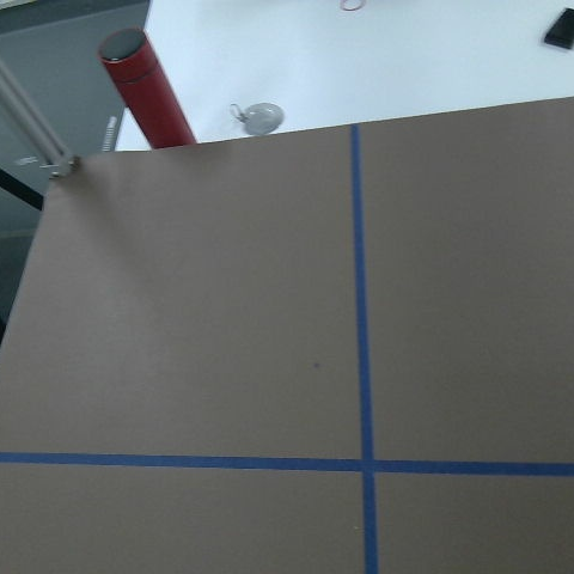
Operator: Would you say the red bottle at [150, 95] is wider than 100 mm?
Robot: no
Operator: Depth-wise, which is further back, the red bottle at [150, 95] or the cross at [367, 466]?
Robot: the red bottle
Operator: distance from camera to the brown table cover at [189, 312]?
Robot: about 57.8 cm
